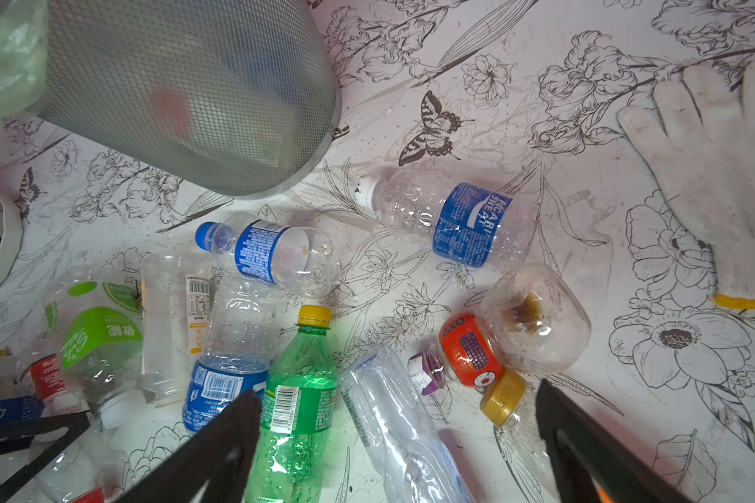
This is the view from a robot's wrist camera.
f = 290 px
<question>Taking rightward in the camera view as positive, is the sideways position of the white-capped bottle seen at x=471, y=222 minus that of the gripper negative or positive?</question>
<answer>positive</answer>
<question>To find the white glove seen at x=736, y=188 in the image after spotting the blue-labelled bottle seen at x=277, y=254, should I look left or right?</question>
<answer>right</answer>
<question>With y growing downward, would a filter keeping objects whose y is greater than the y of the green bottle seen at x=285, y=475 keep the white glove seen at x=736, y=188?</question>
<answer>no</answer>
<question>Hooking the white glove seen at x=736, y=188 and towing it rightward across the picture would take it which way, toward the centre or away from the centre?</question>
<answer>away from the centre</answer>
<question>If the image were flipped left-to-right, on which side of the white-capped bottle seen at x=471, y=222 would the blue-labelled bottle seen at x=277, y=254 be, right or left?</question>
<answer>right</answer>
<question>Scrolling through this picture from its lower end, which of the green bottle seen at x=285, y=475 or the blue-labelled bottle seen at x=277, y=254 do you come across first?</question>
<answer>the green bottle</answer>
